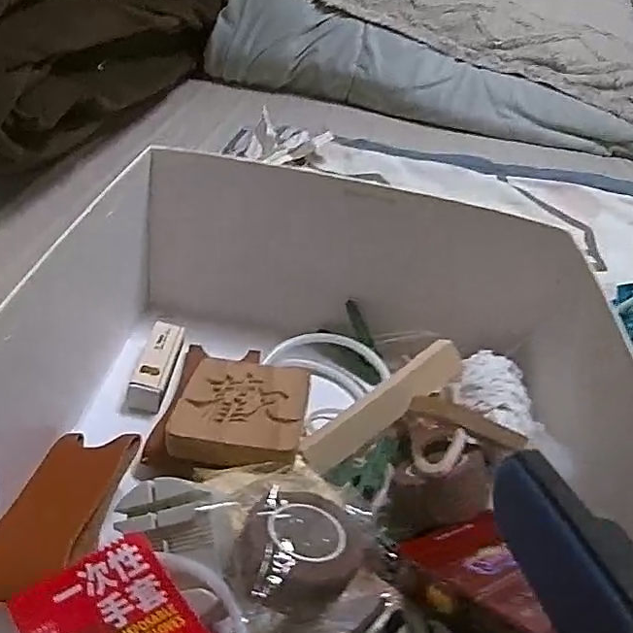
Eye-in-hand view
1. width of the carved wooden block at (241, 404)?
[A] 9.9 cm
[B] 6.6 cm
[B]
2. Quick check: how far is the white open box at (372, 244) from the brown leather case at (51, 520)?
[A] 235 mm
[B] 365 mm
[A]
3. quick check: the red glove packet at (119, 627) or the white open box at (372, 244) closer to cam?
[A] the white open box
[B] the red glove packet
[B]
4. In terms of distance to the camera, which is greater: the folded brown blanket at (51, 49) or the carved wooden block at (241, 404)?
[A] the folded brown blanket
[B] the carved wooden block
[A]
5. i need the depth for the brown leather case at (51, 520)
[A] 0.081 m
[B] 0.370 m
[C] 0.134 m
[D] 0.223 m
[D]
